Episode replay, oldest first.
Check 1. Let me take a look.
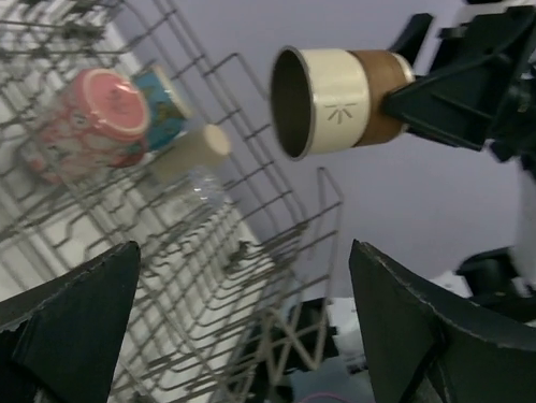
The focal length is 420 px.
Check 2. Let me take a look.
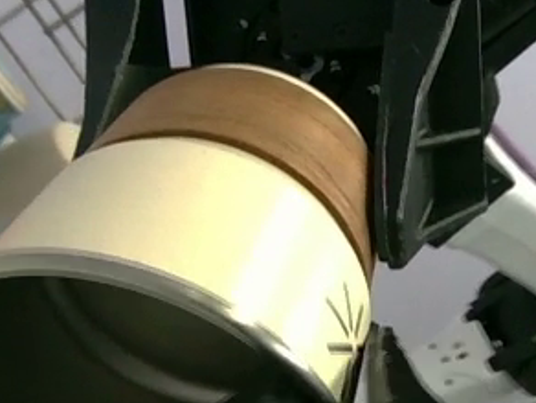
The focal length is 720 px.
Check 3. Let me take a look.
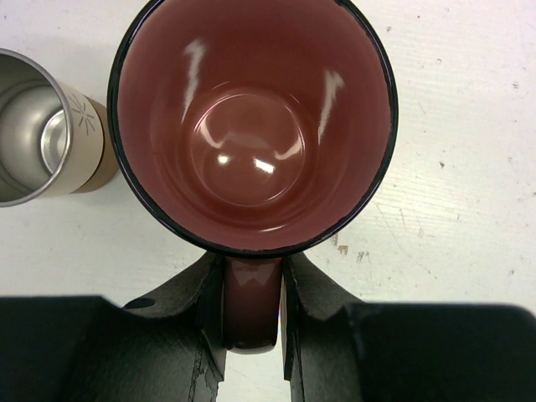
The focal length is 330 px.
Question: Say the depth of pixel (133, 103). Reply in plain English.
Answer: Maybe 9.5 cm.

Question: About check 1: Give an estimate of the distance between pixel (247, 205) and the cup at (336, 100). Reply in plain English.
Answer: The distance is about 66.9 cm.

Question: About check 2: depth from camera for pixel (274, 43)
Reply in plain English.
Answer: The camera is 22.8 cm from pixel (274, 43).

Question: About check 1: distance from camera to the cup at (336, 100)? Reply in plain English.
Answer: Looks like 26.2 cm.

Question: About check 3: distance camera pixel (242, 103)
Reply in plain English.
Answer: Approximately 13.0 cm.

